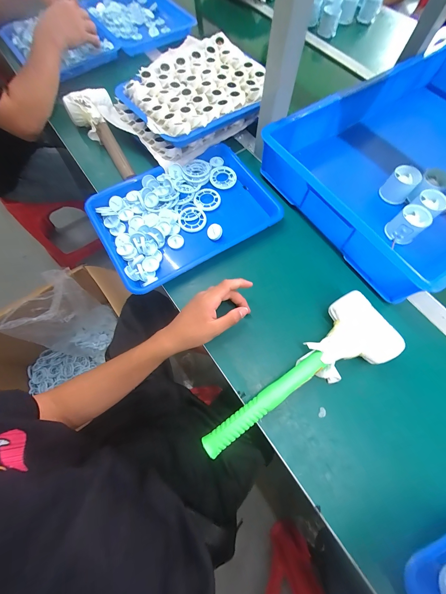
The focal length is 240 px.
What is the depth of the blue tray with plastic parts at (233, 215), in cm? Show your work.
Endpoints: (105, 250), (251, 172)
Physical size ≈ 33.6 cm
Size in pixels = √((251 − 105)² + (250 − 172)²) = 166 px
Depth = focal length × physical size / size in pixels = 240 × 33.6 / 166 = 48.6 cm
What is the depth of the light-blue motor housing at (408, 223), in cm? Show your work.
Endpoints: (392, 247), (430, 213)
Physical size ≈ 9.9 cm
Size in pixels = √((430 − 392)² + (247 − 213)²) = 51 px
Depth = focal length × physical size / size in pixels = 240 × 9.9 / 51 = 46.6 cm
